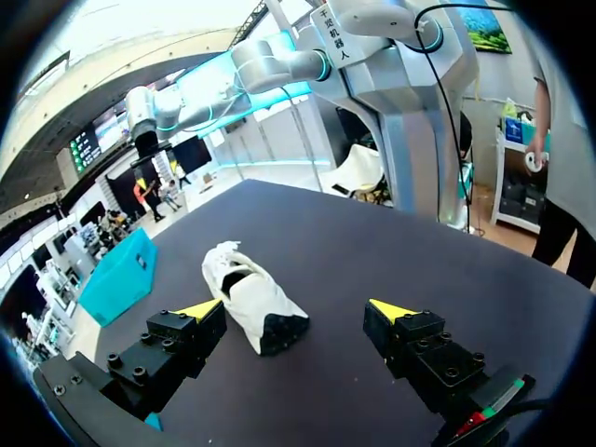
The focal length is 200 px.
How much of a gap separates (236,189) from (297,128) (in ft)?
10.627

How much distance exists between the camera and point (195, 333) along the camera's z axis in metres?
0.067

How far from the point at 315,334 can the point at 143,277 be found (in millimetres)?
564

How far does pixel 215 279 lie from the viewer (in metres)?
0.276

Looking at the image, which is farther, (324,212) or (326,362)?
(324,212)

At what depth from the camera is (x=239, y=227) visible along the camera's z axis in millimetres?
626

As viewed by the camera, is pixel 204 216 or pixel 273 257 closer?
pixel 273 257

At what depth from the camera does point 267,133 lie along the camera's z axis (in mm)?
4410

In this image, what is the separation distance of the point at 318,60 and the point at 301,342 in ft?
2.420

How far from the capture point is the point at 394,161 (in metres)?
0.623

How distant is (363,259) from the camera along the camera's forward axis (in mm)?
338

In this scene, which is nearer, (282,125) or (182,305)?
(182,305)

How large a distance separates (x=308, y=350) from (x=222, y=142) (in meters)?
6.651

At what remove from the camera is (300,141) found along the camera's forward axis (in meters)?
3.890

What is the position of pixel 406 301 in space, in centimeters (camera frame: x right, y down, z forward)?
(15.7, 10.4, 23.6)

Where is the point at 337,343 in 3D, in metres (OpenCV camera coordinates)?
(0.054, 0.152, 0.225)

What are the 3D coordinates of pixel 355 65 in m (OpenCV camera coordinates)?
(0.160, -0.442, 0.381)

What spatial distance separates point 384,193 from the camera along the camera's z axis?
4.562ft

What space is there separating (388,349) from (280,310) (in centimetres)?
16.6

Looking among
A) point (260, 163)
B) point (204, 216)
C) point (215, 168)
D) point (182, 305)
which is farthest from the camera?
point (215, 168)

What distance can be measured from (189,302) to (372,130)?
0.861 m

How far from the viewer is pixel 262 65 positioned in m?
0.391

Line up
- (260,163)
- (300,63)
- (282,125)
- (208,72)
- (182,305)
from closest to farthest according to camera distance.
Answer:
(182,305) < (300,63) < (208,72) < (282,125) < (260,163)
